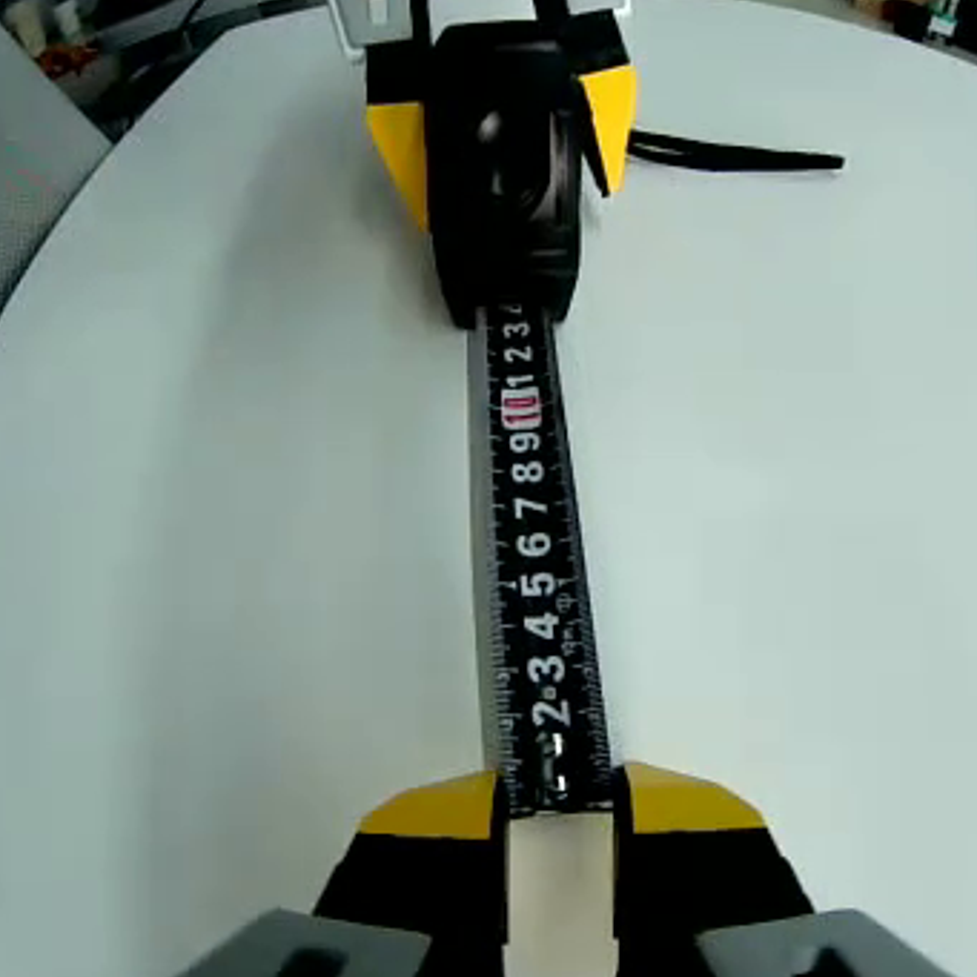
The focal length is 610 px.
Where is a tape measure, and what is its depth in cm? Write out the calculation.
Position in the image: (545, 660)
Opposite edges: (480, 566), (582, 553)
Apparent span = √((582 - 480)² + (566 - 553)²) = 103 px
Real span ≈ 2.4 cm
Distance from the camera = focal length · real span / apparent span = 610 · 2.4 / 103 = 14.2 cm
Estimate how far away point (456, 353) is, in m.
0.184
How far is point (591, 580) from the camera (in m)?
0.151
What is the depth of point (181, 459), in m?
0.161
